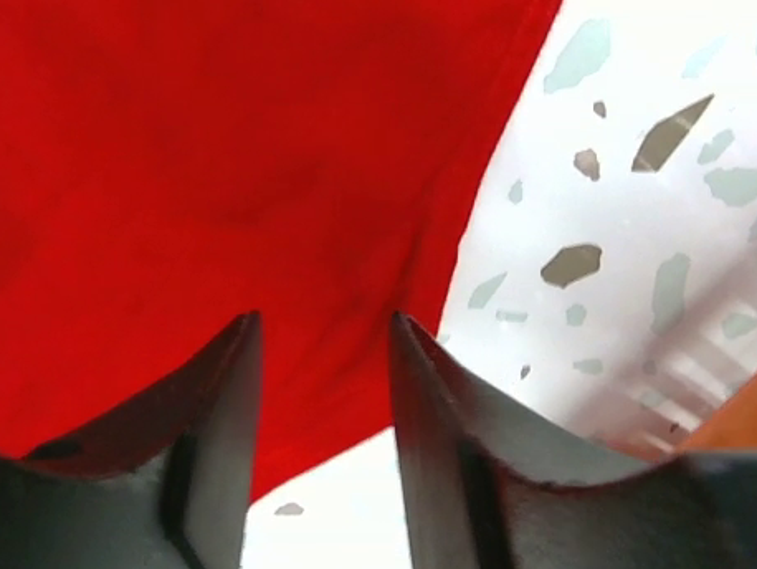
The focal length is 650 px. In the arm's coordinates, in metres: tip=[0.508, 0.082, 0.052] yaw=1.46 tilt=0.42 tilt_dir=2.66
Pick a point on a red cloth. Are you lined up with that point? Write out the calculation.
Red cloth: at (126, 93)
Spot straight below the gripper: (304, 253)
Error right in the image ≈ -0.041 m
Error up in the image ≈ 0.046 m
Image right, in the arm's axes = (cos(yaw), sin(yaw)) = (cos(1.46), sin(1.46)) = (0.111, 0.994)
Image up, in the arm's axes = (-sin(yaw), cos(yaw)) = (-0.994, 0.111)
Move = error right × image right + error up × image up = -0.041 × (0.111, 0.994) + 0.046 × (-0.994, 0.111) = (-0.050, -0.036) m
New position = tip + move = (0.508, 0.082) + (-0.050, -0.036) = (0.458, 0.046) m
Distance to move = √((-0.050)² + (-0.036)²) = 0.062 m
Lined up (within 0.02 m)? 0.062 ≥ 0.02, so no
